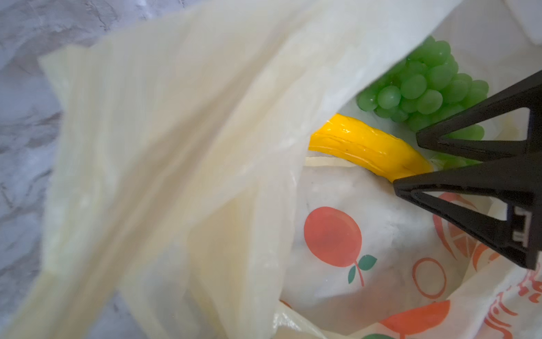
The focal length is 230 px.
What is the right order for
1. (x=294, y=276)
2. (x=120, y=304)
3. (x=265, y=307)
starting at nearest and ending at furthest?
1. (x=265, y=307)
2. (x=120, y=304)
3. (x=294, y=276)

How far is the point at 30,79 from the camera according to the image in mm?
141

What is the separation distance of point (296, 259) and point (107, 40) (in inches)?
7.88

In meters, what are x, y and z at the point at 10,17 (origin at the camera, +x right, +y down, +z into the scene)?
(-0.177, -0.096, 0.153)

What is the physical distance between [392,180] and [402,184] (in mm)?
23

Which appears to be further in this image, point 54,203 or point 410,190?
point 410,190

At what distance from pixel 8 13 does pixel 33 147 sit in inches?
3.95

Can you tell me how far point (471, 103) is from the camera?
8.08 inches

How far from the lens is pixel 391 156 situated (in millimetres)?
173

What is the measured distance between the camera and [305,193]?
16.7cm

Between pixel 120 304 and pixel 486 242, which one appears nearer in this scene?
pixel 120 304

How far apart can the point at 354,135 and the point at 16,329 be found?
20.9 cm

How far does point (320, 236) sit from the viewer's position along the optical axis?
15.8 centimetres

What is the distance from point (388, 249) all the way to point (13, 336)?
21.9 centimetres

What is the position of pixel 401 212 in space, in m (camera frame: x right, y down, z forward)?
(0.099, 0.032, 0.184)

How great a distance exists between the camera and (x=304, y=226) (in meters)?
0.158

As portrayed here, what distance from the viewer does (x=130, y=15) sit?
18.8 cm

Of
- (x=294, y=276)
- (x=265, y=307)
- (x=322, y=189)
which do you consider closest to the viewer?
(x=265, y=307)

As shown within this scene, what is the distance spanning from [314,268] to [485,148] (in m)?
0.136

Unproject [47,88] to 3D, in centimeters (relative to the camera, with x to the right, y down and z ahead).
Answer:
(-14.4, -4.8, 14.2)

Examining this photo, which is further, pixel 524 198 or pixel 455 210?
pixel 455 210

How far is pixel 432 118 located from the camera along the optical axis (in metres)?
0.210

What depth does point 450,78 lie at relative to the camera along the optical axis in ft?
0.642
